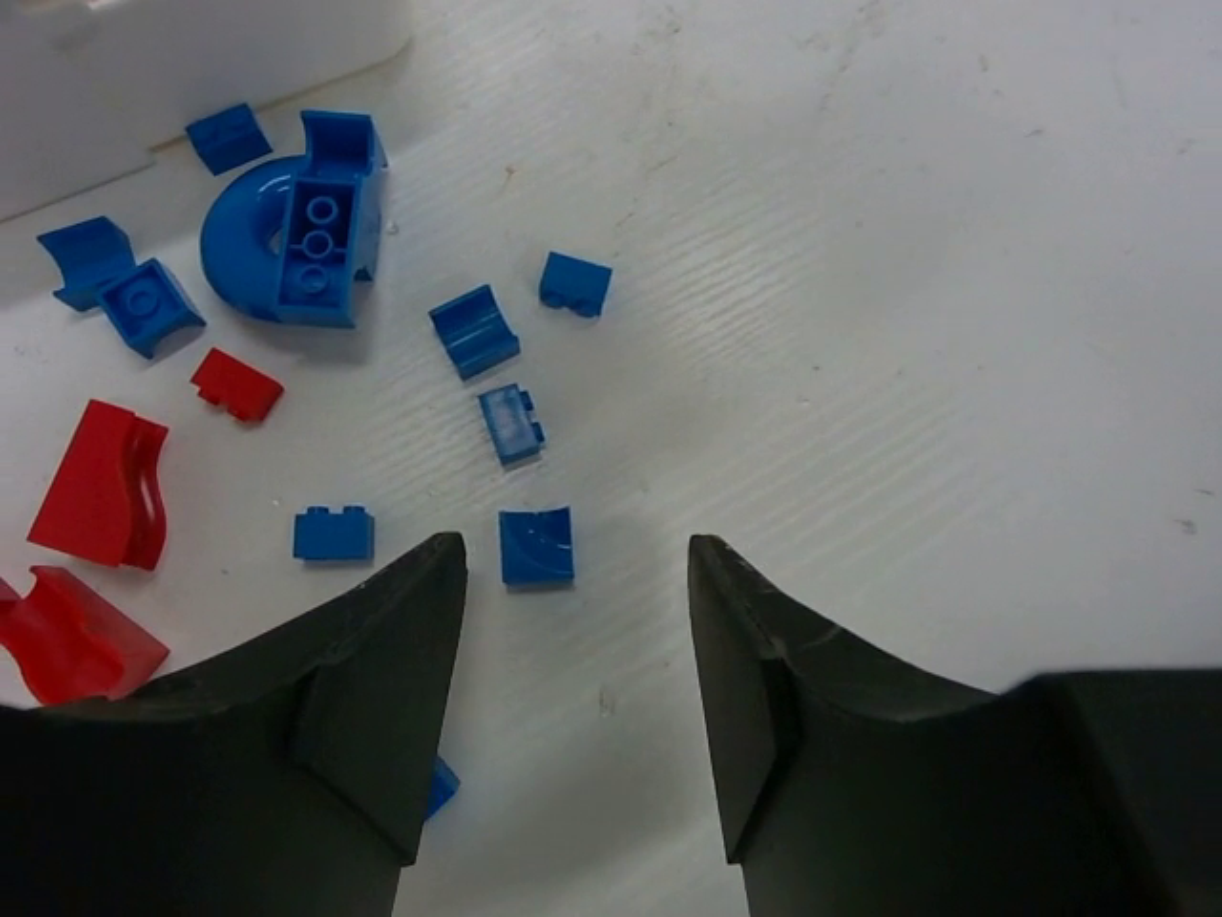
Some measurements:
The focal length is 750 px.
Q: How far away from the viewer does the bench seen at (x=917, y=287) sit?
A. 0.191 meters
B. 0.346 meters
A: A.
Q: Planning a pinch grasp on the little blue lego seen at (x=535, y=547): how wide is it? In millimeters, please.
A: 16 millimeters.
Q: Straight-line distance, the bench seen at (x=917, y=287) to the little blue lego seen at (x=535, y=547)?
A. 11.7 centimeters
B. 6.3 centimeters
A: A.
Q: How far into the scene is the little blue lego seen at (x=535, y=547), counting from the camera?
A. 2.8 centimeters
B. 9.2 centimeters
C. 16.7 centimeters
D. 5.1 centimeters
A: C.
